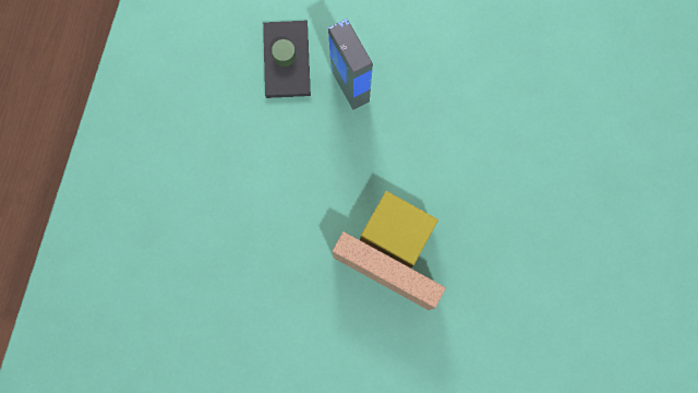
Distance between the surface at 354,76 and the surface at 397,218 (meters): 0.140 m
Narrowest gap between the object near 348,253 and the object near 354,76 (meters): 0.139 m
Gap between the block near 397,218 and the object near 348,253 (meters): 0.005 m
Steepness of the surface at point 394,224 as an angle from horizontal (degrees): 0 deg
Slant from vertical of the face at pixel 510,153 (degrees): 90 deg
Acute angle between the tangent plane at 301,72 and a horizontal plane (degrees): 0 deg
